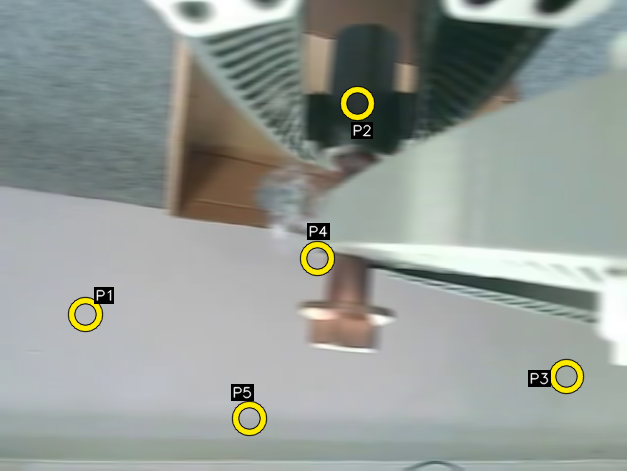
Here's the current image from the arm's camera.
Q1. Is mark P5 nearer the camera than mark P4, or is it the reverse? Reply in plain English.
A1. Between mark P5 and mark P4, the one that comes first in depth is mark P5.

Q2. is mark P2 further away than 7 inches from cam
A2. No.

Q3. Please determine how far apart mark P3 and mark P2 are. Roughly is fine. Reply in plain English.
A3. The real-world distance between mark P3 and mark P2 is approximately 21 inches.

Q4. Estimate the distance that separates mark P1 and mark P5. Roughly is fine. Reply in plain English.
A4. The distance of mark P1 from mark P5 is about 7 inches.

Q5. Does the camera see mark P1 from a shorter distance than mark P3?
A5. Yes.

